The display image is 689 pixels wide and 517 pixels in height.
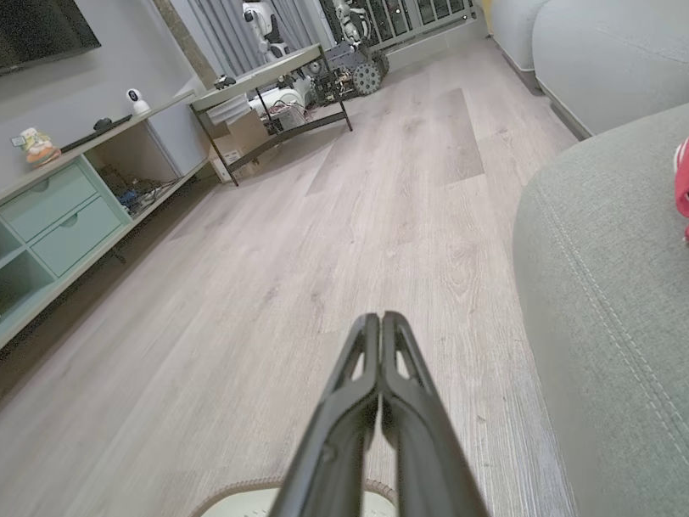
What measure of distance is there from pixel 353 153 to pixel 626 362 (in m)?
1.928

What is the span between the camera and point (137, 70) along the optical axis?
2.695 metres

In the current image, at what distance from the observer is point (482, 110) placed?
72.24 inches

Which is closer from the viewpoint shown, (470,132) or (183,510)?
(183,510)

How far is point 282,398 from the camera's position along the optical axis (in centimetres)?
86.8

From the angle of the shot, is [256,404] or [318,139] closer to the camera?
[256,404]

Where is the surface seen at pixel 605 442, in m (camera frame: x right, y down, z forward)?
(0.162, 0.115, 0.249)

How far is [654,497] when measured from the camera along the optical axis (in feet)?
0.680

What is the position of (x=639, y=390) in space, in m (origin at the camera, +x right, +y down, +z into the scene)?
(0.176, 0.080, 0.239)

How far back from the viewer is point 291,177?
217.5 centimetres

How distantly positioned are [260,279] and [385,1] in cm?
328.7

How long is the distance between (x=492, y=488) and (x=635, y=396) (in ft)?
1.256

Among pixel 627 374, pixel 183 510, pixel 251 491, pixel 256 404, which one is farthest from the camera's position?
pixel 256 404

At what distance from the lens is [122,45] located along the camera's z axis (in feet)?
8.646

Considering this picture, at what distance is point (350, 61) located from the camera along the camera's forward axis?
3164 mm

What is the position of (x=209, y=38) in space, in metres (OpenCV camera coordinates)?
(-1.088, -1.776, 3.491)

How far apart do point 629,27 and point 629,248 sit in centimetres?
74.6

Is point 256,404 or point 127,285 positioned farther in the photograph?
point 127,285

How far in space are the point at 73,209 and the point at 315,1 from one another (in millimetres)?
2768

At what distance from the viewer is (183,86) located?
3057 mm

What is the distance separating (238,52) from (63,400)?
123.86 inches

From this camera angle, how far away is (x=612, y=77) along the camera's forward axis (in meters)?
0.787

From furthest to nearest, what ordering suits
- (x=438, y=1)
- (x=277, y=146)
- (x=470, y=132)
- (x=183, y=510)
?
(x=438, y=1)
(x=277, y=146)
(x=470, y=132)
(x=183, y=510)
